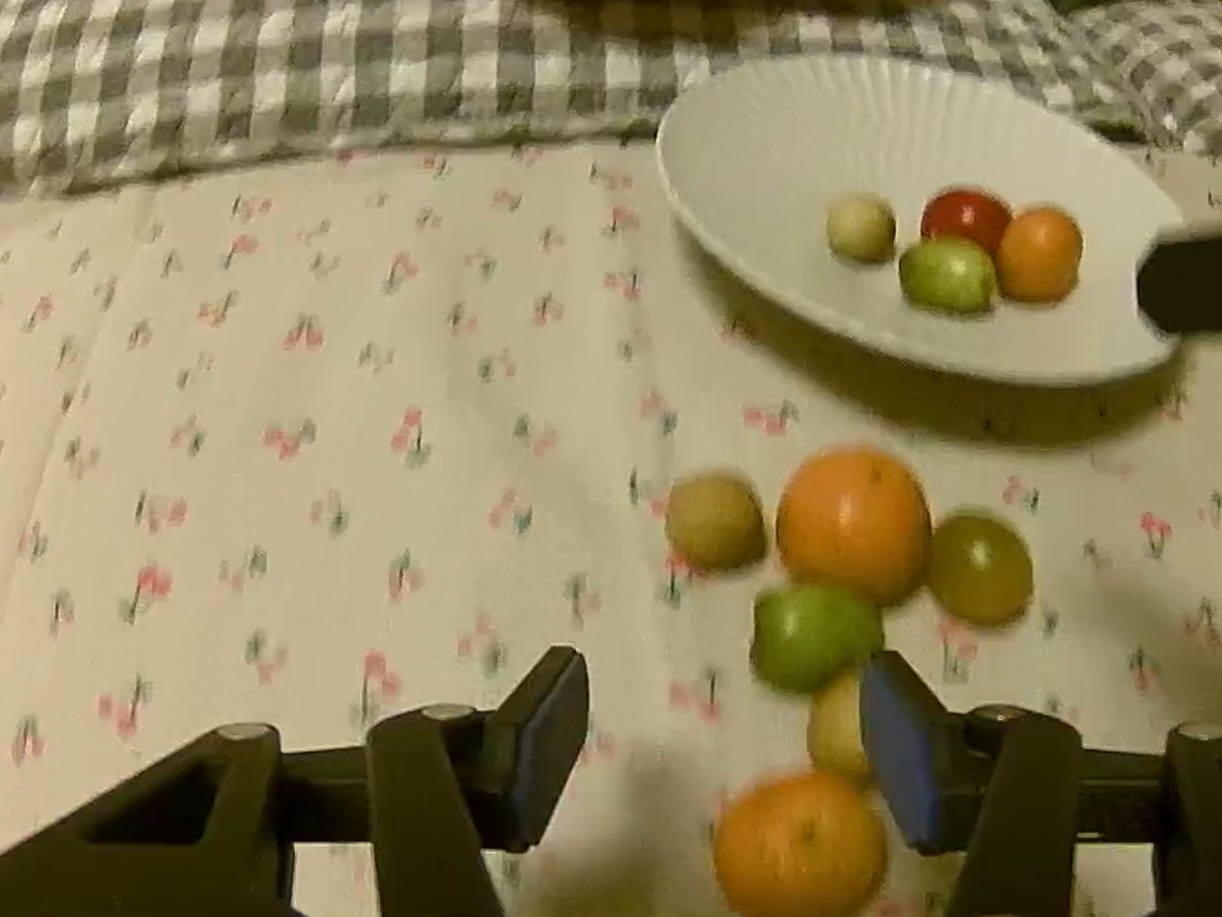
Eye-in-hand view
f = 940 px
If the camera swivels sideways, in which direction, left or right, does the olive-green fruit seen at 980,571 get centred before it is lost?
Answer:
right
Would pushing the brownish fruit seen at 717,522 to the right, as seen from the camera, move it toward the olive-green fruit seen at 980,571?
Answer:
yes
